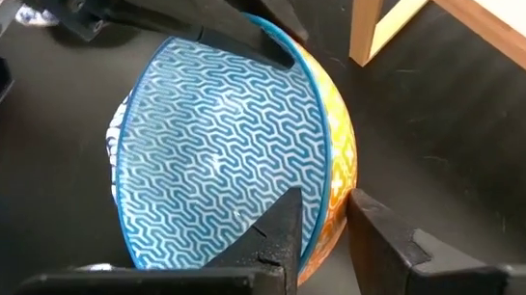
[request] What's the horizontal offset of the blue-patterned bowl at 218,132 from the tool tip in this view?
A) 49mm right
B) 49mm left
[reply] B
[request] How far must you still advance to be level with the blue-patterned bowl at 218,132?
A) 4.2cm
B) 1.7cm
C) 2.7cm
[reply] A
